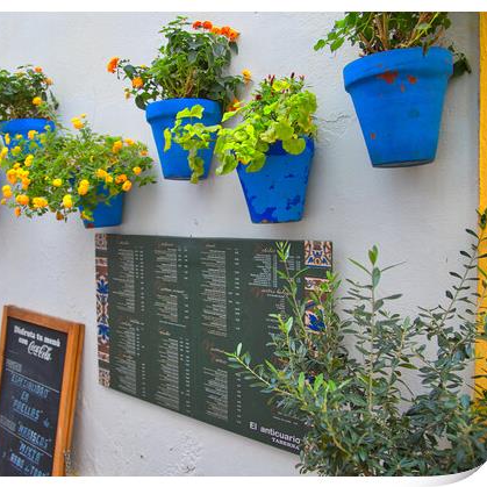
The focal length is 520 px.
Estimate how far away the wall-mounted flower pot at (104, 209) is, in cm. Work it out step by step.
Endpoints: (82, 219), (123, 219)
True size ≈ 15.6 cm
Size in the image = 123 − 82 = 41 px
Distance from the camera = focal length × true size / size in the image = 520 × 15.6 / 41 = 197.9 cm
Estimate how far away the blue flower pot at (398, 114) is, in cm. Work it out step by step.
Endpoints: (398, 49), (398, 167)
True size ≈ 25.7 cm
Size in the image = 167 − 49 = 118 px
Distance from the camera = focal length × true size / size in the image = 520 × 25.7 / 118 = 113.3 cm
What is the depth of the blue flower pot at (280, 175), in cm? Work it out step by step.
Endpoints: (278, 141), (277, 223)
True size ≈ 22.0 cm
Size in the image = √((278 − 277)² + (223 − 141)²) = 82 px
Distance from the camera = focal length × true size / size in the image = 520 × 22.0 / 82 = 139.5 cm
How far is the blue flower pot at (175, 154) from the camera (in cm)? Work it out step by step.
Endpoints: (183, 98), (183, 180)
True size ≈ 25.3 cm
Size in the image = 180 − 98 = 82 px
Distance from the camera = focal length × true size / size in the image = 520 × 25.3 / 82 = 160.4 cm
